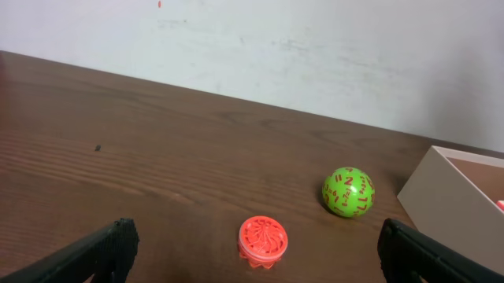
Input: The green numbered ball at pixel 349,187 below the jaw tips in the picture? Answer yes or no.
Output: No.
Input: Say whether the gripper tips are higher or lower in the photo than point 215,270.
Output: Higher.
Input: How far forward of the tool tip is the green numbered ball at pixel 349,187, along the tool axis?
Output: 18.9 cm.
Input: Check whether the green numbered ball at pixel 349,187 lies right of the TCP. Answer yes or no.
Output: Yes.
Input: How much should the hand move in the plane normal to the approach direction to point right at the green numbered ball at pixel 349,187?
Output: 11.8 cm right, then 11.8 cm down.
